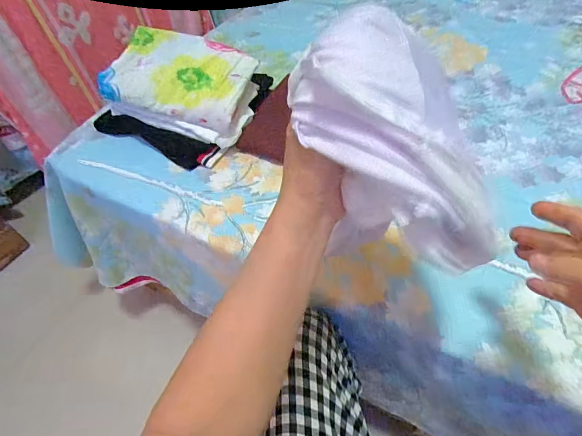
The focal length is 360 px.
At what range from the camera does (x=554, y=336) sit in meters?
0.427

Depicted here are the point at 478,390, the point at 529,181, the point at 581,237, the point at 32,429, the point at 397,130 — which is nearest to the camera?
the point at 397,130

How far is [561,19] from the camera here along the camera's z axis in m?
0.916

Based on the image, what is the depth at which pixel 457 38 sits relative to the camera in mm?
875

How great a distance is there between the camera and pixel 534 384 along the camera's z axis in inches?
16.01

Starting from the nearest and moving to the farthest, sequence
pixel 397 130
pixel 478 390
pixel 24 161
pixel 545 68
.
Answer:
pixel 397 130, pixel 478 390, pixel 545 68, pixel 24 161

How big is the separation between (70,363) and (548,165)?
1362mm

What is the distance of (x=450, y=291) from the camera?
17.94 inches

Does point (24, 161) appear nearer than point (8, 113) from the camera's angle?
No

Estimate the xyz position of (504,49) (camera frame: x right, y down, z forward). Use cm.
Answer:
(49.6, -39.3, 83.5)

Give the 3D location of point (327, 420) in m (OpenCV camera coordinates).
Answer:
(0.045, 0.247, 0.437)

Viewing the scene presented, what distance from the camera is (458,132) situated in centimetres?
66.0

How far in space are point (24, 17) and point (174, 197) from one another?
0.882 metres

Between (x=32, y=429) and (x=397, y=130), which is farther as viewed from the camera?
(x=32, y=429)

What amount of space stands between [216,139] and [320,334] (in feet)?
1.197

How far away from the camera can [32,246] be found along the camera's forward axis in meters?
1.268

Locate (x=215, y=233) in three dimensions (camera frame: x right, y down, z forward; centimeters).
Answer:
(-11.8, 2.4, 56.0)

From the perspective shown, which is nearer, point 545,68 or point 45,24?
point 545,68

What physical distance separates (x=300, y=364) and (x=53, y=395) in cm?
101.0

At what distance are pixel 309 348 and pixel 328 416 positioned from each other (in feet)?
0.268

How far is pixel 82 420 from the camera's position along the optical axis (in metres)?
1.073

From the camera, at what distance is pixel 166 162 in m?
0.649

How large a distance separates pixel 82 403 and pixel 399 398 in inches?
39.03
